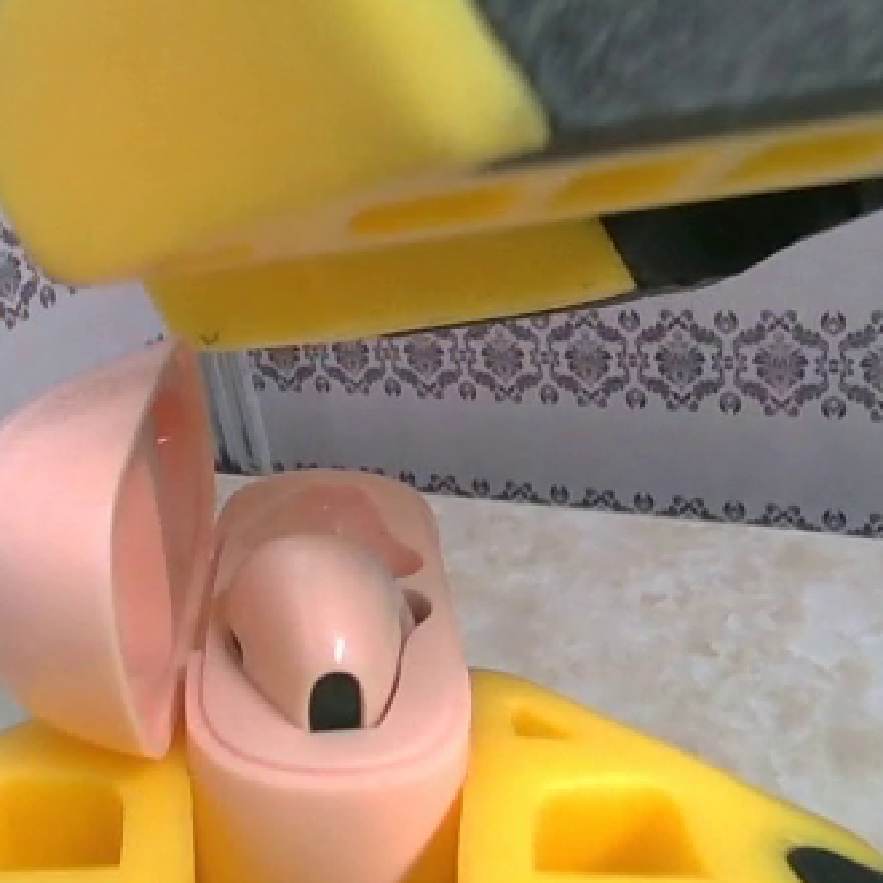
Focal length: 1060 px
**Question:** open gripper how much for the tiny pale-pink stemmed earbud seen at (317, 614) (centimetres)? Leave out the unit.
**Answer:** 1.4

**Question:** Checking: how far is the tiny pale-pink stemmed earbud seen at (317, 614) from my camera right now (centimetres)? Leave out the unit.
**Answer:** 7.1

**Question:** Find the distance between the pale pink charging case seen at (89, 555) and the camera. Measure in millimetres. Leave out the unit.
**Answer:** 66

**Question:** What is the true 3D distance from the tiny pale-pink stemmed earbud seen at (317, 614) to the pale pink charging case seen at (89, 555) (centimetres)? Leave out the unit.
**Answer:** 1.6

